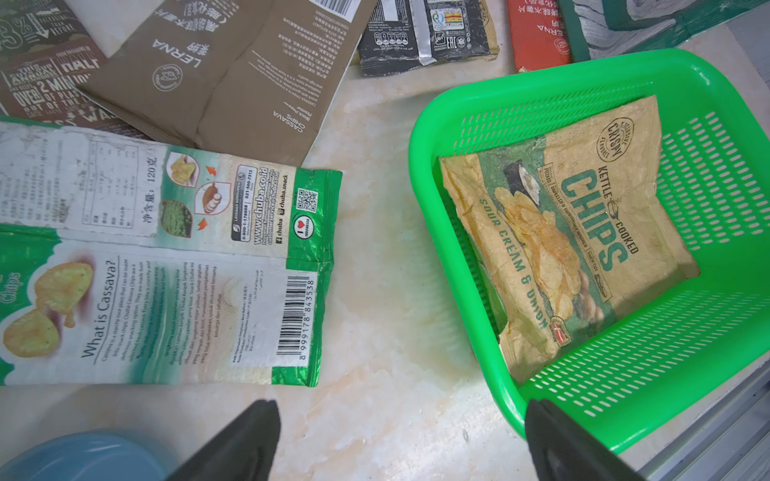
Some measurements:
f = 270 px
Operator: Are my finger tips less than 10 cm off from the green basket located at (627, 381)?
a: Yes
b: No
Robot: b
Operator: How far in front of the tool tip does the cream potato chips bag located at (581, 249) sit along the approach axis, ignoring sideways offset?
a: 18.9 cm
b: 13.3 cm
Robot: a
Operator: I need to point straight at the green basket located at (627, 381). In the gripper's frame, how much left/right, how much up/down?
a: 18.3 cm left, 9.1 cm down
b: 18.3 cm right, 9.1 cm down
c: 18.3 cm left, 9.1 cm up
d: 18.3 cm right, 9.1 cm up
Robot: b
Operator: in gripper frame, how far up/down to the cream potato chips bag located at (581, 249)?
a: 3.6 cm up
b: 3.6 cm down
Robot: b
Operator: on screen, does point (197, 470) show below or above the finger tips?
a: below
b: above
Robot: a
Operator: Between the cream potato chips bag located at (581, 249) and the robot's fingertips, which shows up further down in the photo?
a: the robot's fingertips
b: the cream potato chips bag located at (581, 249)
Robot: a
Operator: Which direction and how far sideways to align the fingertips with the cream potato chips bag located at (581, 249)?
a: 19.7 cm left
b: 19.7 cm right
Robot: b
